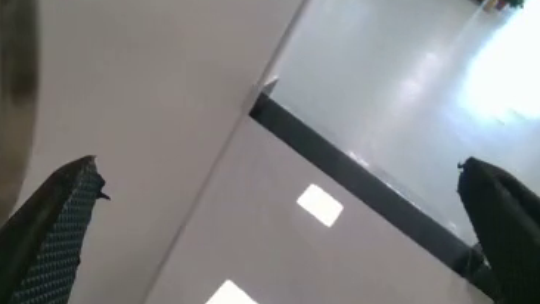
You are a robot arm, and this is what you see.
the point at (220, 40) z-depth (inches)	11.4
distance from the point at (96, 137) to the point at (201, 61) (inches)	3.2
the point at (188, 89) camera distance (inches)	11.5
camera depth of the point at (201, 61) (inches)	11.2
